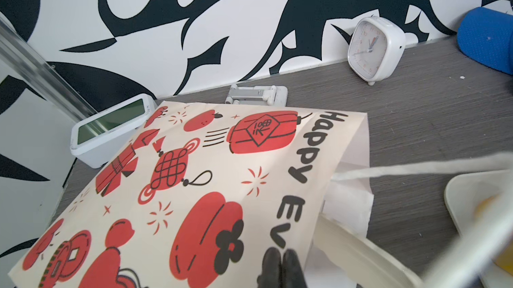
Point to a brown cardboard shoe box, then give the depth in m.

not found

